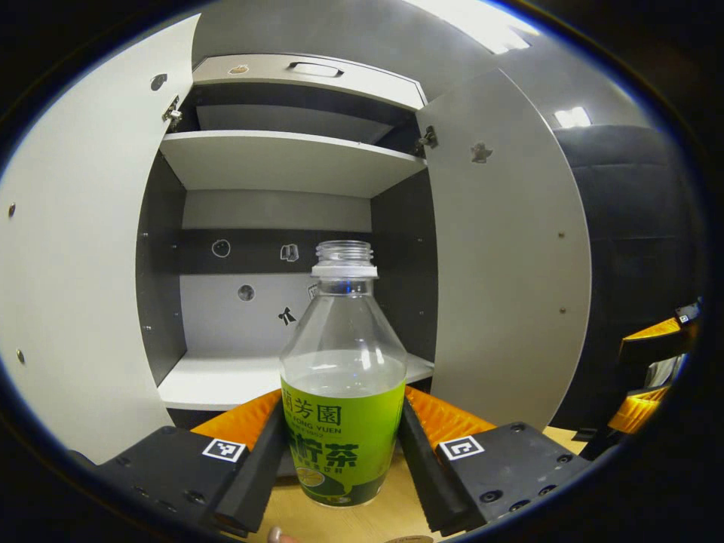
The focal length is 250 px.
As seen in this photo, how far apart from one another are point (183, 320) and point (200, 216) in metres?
0.286

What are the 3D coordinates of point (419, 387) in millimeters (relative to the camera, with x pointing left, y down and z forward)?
(-127, 274, 445)

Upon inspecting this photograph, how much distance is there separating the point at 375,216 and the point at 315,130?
31.2 cm

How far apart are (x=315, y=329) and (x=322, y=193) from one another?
0.571 meters

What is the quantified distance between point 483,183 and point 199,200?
0.596 m

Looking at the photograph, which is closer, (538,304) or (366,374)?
(366,374)

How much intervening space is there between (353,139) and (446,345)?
0.613 meters

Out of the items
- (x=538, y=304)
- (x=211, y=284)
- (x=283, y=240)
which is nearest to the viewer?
(x=538, y=304)

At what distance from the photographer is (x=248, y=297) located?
517mm

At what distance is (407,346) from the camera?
0.517 metres

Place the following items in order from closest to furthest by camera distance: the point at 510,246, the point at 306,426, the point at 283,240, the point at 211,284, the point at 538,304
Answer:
the point at 306,426
the point at 538,304
the point at 510,246
the point at 211,284
the point at 283,240

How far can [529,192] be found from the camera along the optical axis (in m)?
0.244

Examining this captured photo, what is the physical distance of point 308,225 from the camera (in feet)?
1.924

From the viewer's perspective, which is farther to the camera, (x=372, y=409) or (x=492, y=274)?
(x=492, y=274)

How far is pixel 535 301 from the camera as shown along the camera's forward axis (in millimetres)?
248

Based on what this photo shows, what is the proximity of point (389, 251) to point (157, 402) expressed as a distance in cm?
58.7

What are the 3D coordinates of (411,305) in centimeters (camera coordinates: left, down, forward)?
(-10.7, 8.2, 50.9)

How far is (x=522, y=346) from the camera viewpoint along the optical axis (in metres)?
0.259

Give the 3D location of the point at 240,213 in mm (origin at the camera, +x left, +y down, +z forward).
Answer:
(289, -160, 511)

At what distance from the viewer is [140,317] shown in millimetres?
230

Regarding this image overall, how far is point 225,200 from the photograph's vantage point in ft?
1.618

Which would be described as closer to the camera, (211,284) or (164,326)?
(164,326)

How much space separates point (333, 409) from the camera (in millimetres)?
79
